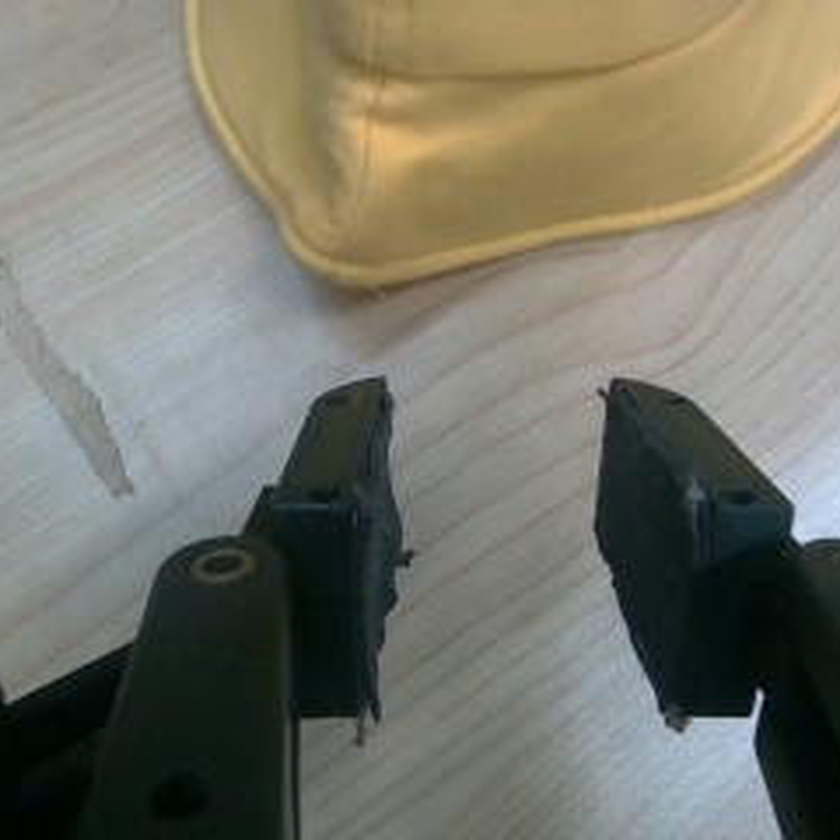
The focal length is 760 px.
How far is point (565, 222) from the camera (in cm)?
16.5
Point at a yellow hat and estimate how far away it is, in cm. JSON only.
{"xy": [456, 131], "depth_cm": 13.6}
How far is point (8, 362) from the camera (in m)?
0.173
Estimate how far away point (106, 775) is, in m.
0.050
